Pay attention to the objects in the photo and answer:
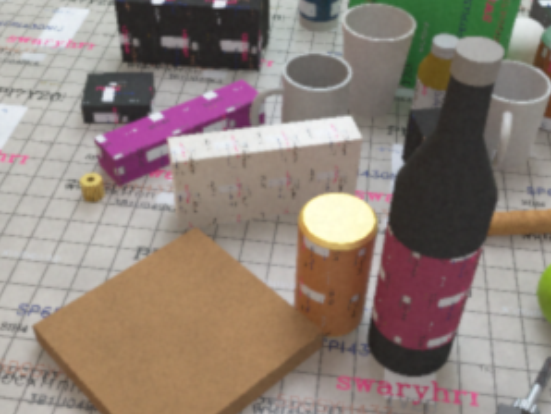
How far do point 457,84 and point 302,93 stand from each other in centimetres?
32.3

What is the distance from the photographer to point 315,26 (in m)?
1.06

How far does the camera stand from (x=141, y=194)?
31.72 inches

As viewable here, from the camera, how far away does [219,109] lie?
0.86m

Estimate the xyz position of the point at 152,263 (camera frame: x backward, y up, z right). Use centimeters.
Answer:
(-69.9, -5.3, -11.6)

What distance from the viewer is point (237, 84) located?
0.90m

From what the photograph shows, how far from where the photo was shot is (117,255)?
2.424 ft

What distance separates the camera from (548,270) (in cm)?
66.8

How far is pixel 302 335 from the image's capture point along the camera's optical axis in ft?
2.10

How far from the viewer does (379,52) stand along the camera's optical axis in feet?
2.77

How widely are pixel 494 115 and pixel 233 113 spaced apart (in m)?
0.29

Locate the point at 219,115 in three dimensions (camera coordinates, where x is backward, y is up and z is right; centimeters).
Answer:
(-84.8, 10.4, -6.4)

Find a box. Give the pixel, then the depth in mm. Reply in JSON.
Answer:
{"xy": [261, 170], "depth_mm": 738}
